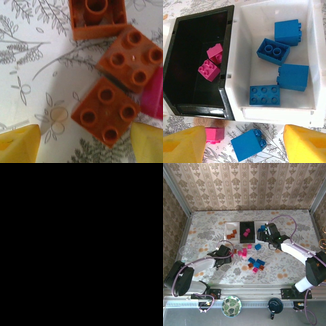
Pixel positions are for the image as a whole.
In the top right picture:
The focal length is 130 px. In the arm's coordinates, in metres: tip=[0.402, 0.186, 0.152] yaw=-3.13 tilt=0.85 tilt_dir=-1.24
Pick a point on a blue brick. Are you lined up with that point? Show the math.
Blue brick: pixel (247, 144)
Going straight down, the gripper lands at: (272, 130)
Offset right in the image ≈ -0.032 m
Offset up in the image ≈ -0.018 m
Image right, in the arm's axes = (cos(yaw), sin(yaw)) = (cos(-3.13), sin(-3.13)) = (-1.000, -0.012)
Image up, in the arm's axes = (-sin(yaw), cos(yaw)) = (0.012, -1.000)
Move = offset right * image right + offset up * image up = -0.032 * (-1.000, -0.012) + (-0.018) * (0.012, -1.000) = (0.032, 0.018) m
Goal = tip + move = (0.402, 0.186) + (0.032, 0.018) = (0.434, 0.204) m
Distance to move = sqrt(0.032^2 + 0.018^2) = 0.037 m
Lined up (within 0.02 m)? 0.037 >= 0.02, so no
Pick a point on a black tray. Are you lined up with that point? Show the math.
Black tray: pixel (201, 17)
Going straight down, the gripper lands at: (272, 130)
Offset right in the image ≈ -0.094 m
Offset up in the image ≈ 0.189 m
Image right, in the arm's axes = (cos(yaw), sin(yaw)) = (cos(-3.13), sin(-3.13)) = (-1.000, -0.012)
Image up, in the arm's axes = (-sin(yaw), cos(yaw)) = (0.012, -1.000)
Move = offset right * image right + offset up * image up = -0.094 * (-1.000, -0.012) + 0.189 * (0.012, -1.000) = (0.096, -0.188) m
Goal = tip + move = (0.402, 0.186) + (0.096, -0.188) = (0.498, -0.002) m
Distance to move = sqrt(0.096^2 + (-0.188)^2) = 0.211 m
Lined up (within 0.02 m)? 0.211 >= 0.02, so no
